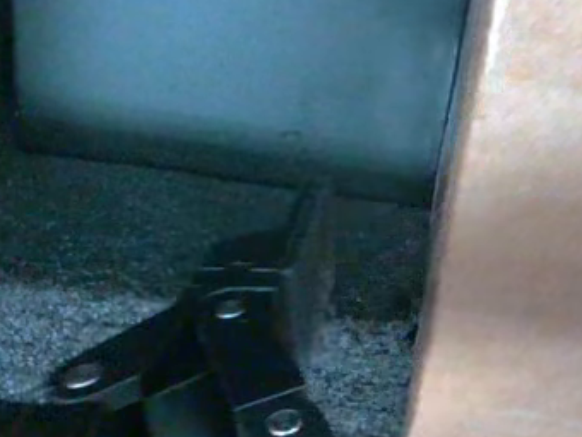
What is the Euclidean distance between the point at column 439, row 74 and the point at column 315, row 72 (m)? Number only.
0.05
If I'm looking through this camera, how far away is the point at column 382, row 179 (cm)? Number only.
30
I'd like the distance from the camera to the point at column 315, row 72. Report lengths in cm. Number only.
29
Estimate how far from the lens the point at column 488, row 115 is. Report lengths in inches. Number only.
4
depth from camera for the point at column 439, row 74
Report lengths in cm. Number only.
28
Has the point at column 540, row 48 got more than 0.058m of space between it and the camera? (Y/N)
Y
